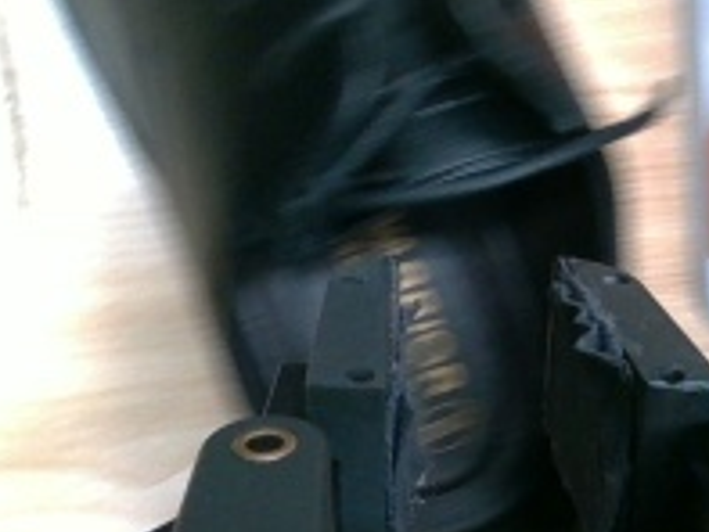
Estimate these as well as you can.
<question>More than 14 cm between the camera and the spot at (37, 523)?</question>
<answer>yes</answer>
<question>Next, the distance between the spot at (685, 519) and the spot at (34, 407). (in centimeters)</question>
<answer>19.5 cm</answer>
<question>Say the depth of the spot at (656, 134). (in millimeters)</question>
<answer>245 mm</answer>
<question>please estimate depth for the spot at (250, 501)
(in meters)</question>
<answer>0.066 m</answer>
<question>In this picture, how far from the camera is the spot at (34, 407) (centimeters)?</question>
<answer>22.7 cm</answer>
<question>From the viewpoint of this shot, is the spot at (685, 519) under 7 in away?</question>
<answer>yes</answer>
